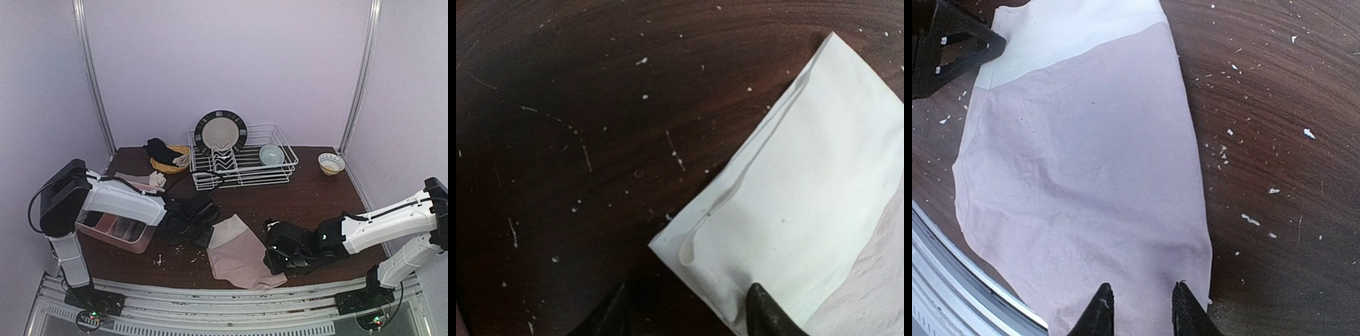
[request] depth of point (712, 127)
[reply] 97 millimetres
[request] I want to know how far point (734, 122) is from the camera.
[reply] 97 millimetres
[request] Looking at this photo, what's the depth of point (511, 144)?
[reply] 96 millimetres
[request] Estimate the real-world distance between point (734, 122) and point (712, 127).
[reply] 10 millimetres
[request] distance from point (637, 254) to point (639, 128)?
[reply] 54 millimetres
[request] Please estimate how far point (681, 139) lies from point (511, 144).
[reply] 86 millimetres
[request] distance camera point (639, 128)
[reply] 97 millimetres
